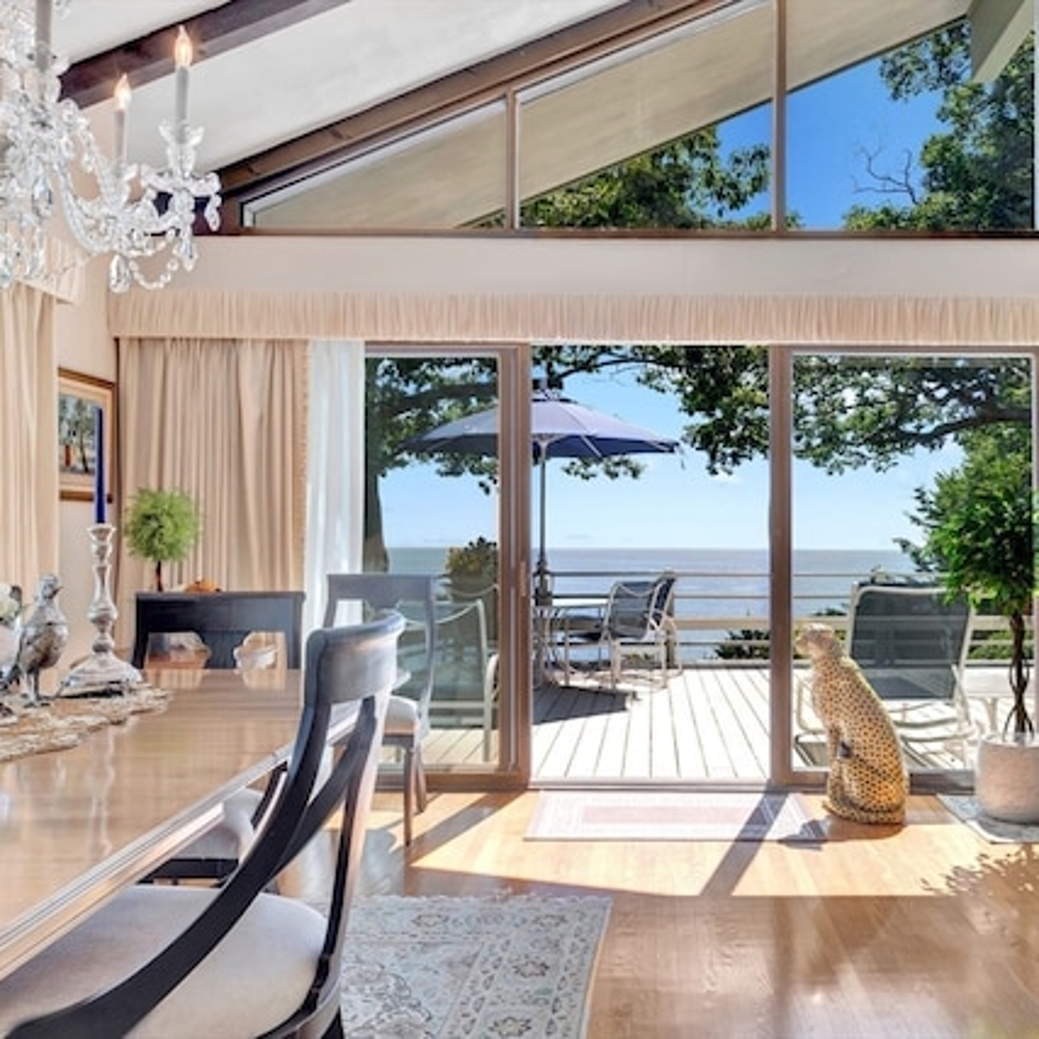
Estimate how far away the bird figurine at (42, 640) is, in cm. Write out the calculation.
Edges: (59, 579), (27, 704)
Real size ≈ 24.9 cm
Size in pixels = √((59 - 27)² + (704 - 579)²) = 129 px
Focal length ≈ 930 px
Depth = focal length · real size / size in pixels = 930 · 24.9 / 129 = 179.5 cm
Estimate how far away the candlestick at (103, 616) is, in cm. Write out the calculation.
Edges: (110, 524), (77, 697)
Real size ≈ 38.7 cm
Size in pixels = √((110 - 77)² + (697 - 524)²) = 176 px
Depth = focal length · real size / size in pixels = 930 · 38.7 / 176 = 204.5 cm
